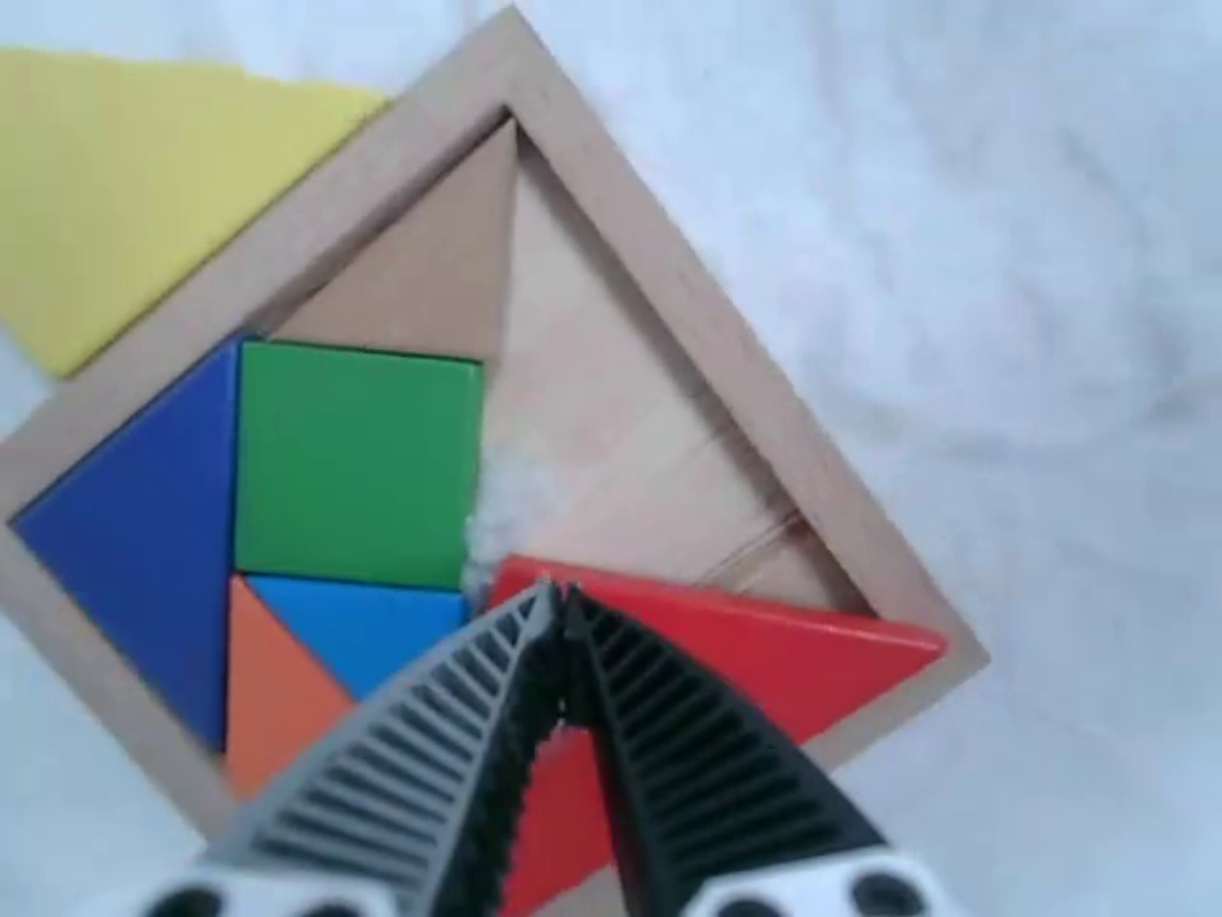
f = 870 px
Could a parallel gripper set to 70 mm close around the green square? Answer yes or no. Yes.
